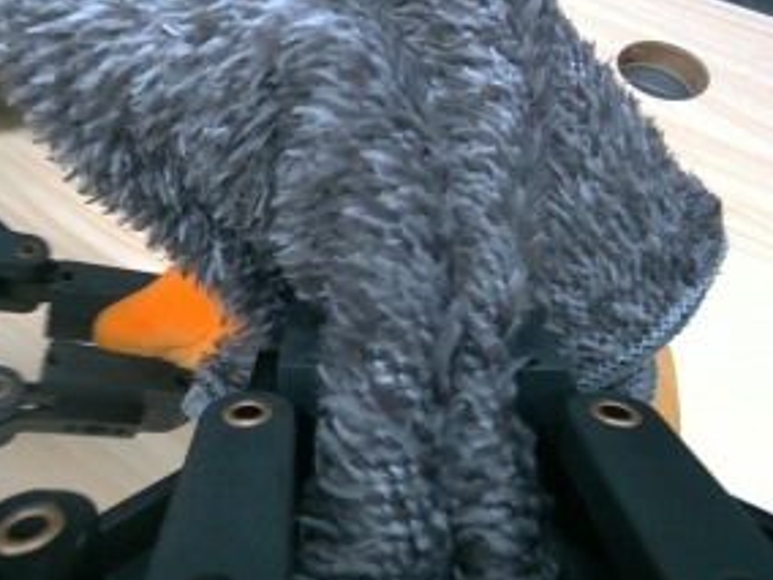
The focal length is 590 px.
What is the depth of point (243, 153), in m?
0.083
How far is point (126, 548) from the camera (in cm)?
6.4
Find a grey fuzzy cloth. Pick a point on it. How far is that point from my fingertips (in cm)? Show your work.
Where the fingertips would meet: pixel (394, 314), depth ≈ 11.2 cm
Grey fuzzy cloth: pixel (385, 156), depth ≈ 7.8 cm
Ahead = object depth - fingertip depth = 7.8 - 11.2 = -3.4 cm
Right of the fingertips ≈ -0.4 cm
Down from the fingertips ≈ -2.3 cm
Straight-line distance = √(ahead² + right² + down²) = √((-3.4)² + (-0.4)² + (-2.3)²) = 4.1 cm
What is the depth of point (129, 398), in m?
0.122
